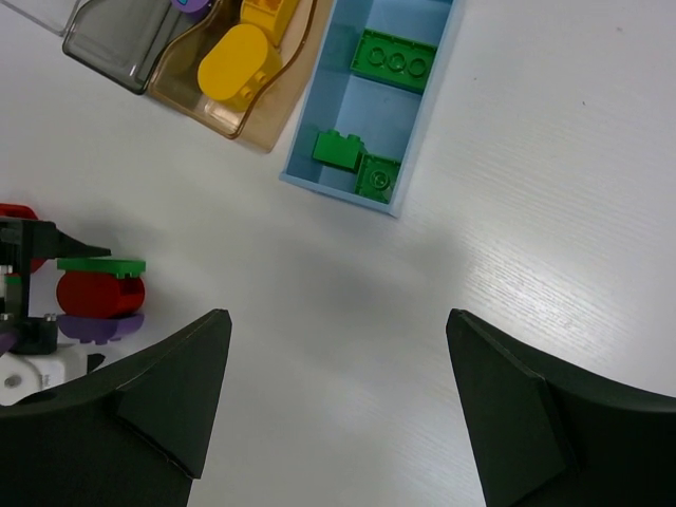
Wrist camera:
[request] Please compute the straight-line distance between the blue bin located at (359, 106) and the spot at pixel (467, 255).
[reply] 14.1 centimeters.
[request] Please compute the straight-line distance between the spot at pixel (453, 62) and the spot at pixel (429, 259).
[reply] 14.9 centimeters.
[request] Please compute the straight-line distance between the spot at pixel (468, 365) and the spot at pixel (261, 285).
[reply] 24.5 centimeters.
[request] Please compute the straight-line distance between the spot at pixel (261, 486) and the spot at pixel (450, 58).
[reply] 37.7 centimeters.
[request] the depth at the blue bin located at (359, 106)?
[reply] 32.2 centimeters.
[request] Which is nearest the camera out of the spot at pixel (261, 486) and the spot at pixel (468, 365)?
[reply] The spot at pixel (468, 365).
